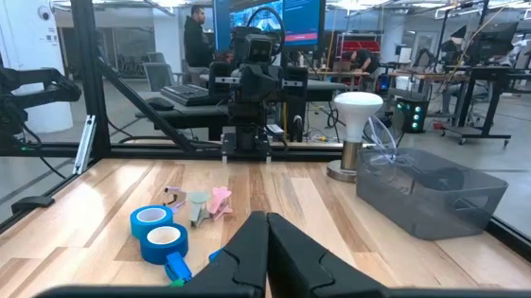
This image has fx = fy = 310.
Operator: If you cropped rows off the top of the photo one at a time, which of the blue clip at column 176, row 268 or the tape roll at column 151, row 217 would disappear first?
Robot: The tape roll
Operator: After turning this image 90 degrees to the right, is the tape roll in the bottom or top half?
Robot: Top
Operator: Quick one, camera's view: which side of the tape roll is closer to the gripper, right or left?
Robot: Right
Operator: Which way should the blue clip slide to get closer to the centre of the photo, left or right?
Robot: Right
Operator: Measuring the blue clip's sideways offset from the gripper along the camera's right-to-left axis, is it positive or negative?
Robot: Positive
